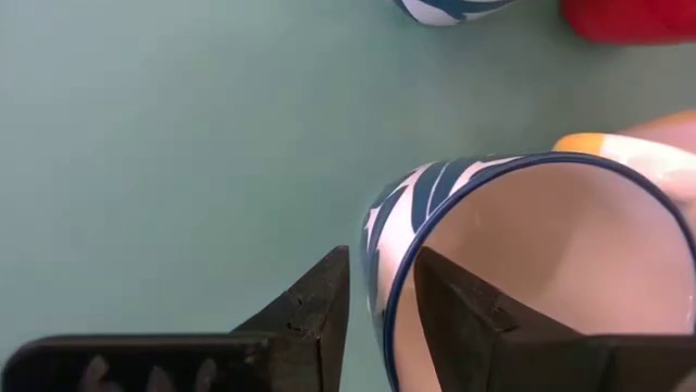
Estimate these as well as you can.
**How deep is the red mug relative to the fingertips, in the gripper's pointing direction? Use cm.**
Approximately 7.5 cm.

**Before approaching the red mug, how far must I move horizontally and vertically to be lined up? Use cm.**
Right: 11.0 cm, then up: 7.6 cm.

